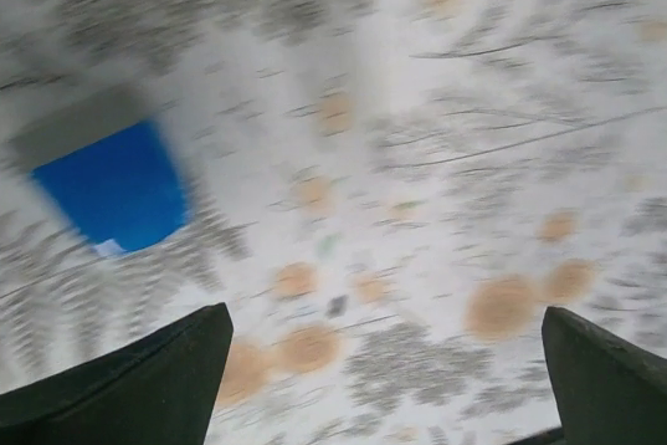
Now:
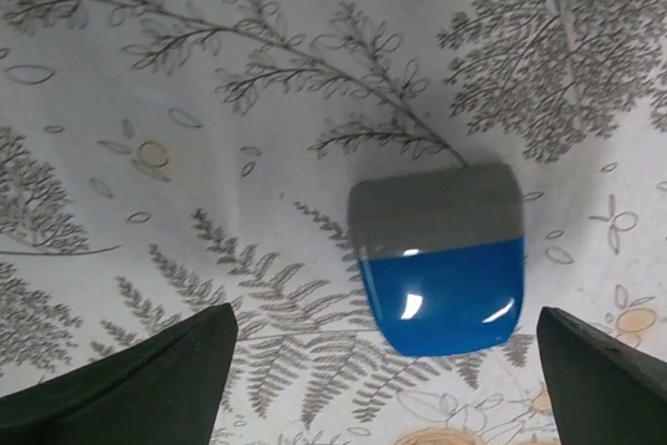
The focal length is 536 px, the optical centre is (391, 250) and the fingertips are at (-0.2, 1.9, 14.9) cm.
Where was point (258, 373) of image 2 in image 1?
[24, 331]
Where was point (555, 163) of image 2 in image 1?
[173, 73]
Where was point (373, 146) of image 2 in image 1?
[22, 92]
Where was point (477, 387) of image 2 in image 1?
[224, 287]
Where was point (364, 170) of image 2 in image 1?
[25, 113]
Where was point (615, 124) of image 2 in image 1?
[201, 33]
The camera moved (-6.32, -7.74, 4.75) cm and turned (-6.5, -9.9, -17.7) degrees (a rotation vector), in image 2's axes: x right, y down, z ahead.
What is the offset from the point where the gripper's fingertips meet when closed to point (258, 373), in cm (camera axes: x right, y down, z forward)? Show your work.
In image 1: (24, 331)
Lens distortion: small
Corrected for the turn = (24, 331) rotated by (6.5, 9.9, 17.7) degrees = (148, 175)
Parallax in y = 175 - 373 = -198 px
Pixels from centre = 175 - 250 = -75 px
Depth = (focal length · move down - pixels from centre · move ahead) / parallax = (536 · (-7.74) - (-75) · 4.75) / (-198) = (-4148.64 - (-356.25)) / (-198) = -3792.39 / (-198) = 19.2 cm
Right of the camera = (x - centre x) · depth / focal length = (258 - 391) · 19.2 / 536 = -4.8 cm
Down from the camera = (y - centre y) · depth / focal length = (373 - 250) · 19.2 / 536 = 4.4 cm
Offset = (right, down, depth) - fingertips = (-4.8, 4.4, 19.2) - (-0.2, 1.9, 14.9) = (-4.6, 2.5, 4.3) cm
Is that point where the fingertips would close? no
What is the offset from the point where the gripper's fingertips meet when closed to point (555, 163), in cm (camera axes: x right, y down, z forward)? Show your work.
In image 1: (173, 73)
Lens distortion: small
Corrected for the turn = (173, 73) rotated by (6.5, 9.9, 17.7) degrees = (338, -32)
Parallax in x = 338 - 555 = -217 px
Pixels from centre = 338 - 391 = -53 px
Depth = (focal length · move right - pixels from centre · move ahead) / parallax = (536 · (-6.32) - (-53) · 4.75) / (-217) = (-3387.52 - (-251.75)) / (-217) = -3135.77 / (-217) = 14.5 cm
Right of the camera = (x - centre x) · depth / focal length = (555 - 391) · 14.5 / 536 = 4.4 cm
Down from the camera = (y - centre y) · depth / focal length = (163 - 250) · 14.5 / 536 = -2.4 cm
Offset = (right, down, depth) - fingertips = (4.4, -2.4, 14.5) - (-0.2, 1.9, 14.9) = (4.6, -4.3, -0.4) cm
Is that point where the fingertips would close? no
